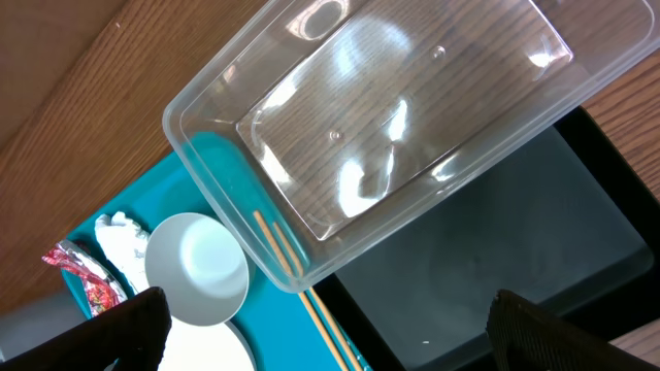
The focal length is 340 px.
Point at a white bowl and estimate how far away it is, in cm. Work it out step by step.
Position in the image: (196, 262)
Edges: (163, 221), (232, 316)
Apparent size = sqrt((232 - 163)**2 + (316 - 221)**2) = 117 px
Real size ~ 12.5 cm
Depth = focal length * real size / apparent size = 340 * 12.5 / 117 = 36.3 cm
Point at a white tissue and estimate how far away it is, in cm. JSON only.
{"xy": [122, 238], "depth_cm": 38.5}
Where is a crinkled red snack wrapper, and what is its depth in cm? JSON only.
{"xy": [65, 257], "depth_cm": 39.2}
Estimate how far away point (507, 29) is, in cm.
29.3
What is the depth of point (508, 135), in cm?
22.8
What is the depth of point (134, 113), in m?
0.395
